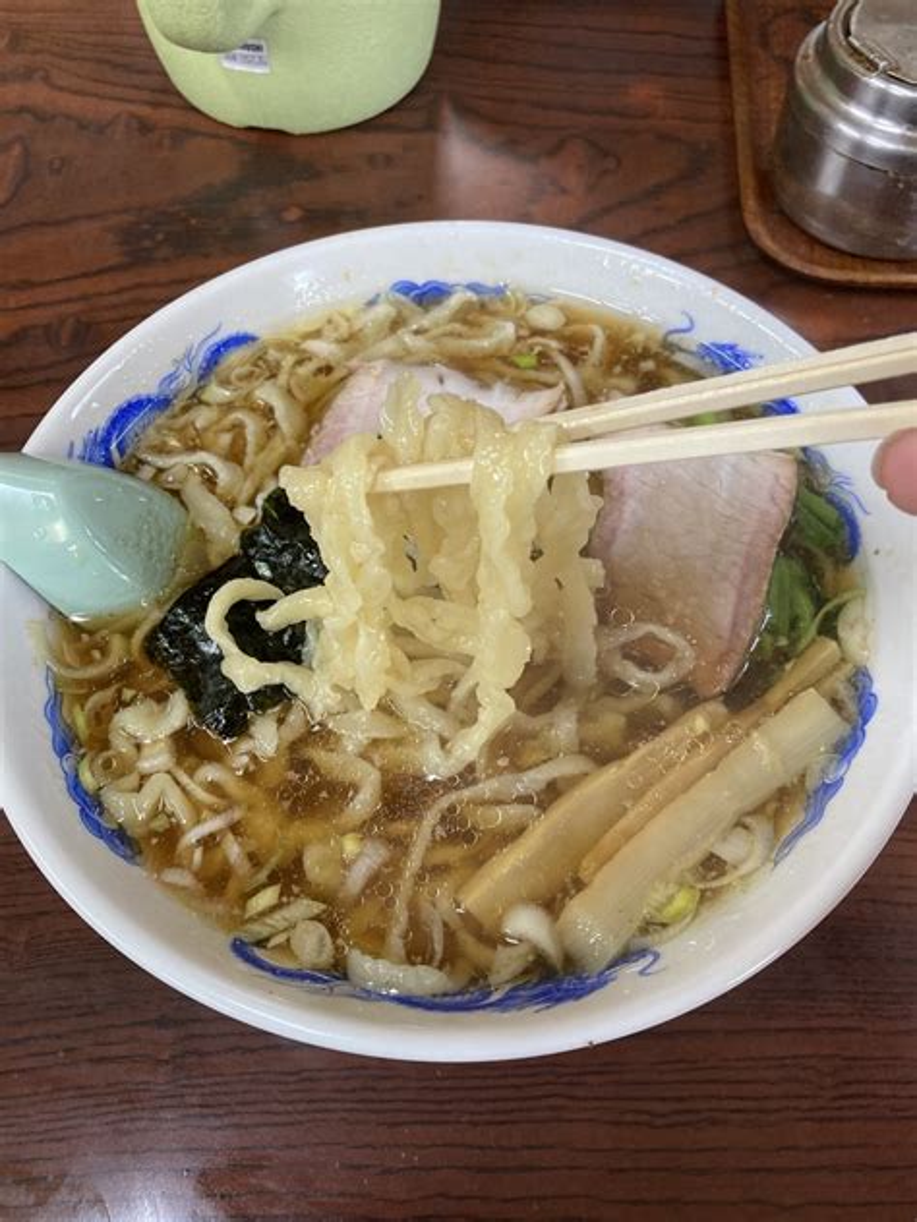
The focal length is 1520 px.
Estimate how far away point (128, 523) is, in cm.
33.5
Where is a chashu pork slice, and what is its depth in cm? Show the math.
Location: (432, 381)
Opposite edges: (325, 412), (562, 387)
Span in the image = √((562 − 325)² + (412 − 387)²) = 238 px
Physical span ≈ 5.8 cm
Depth = focal length × physical span ÷ span in the image = 1520 × 5.8 ÷ 238 = 37.0 cm
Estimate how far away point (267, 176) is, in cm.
44.1
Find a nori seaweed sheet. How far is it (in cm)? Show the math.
Location: (204, 656)
Opposite edges: (194, 718), (295, 509)
Span in the image = √((295 − 194)² + (718 − 509)²) = 232 px
Physical span ≈ 5.2 cm
Depth = focal length × physical span ÷ span in the image = 1520 × 5.2 ÷ 232 = 34.1 cm
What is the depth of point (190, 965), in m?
0.285
